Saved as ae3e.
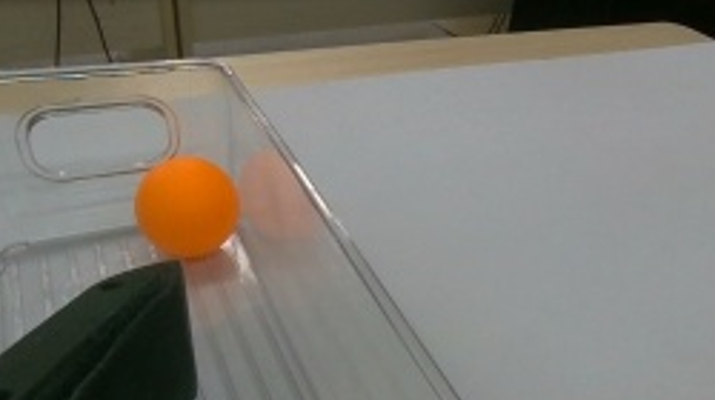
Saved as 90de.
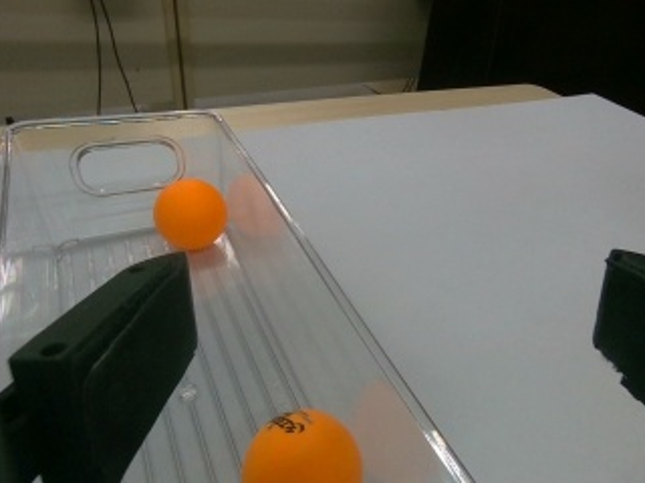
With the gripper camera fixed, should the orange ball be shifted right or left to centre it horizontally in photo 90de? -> right
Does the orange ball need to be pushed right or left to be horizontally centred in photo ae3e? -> right
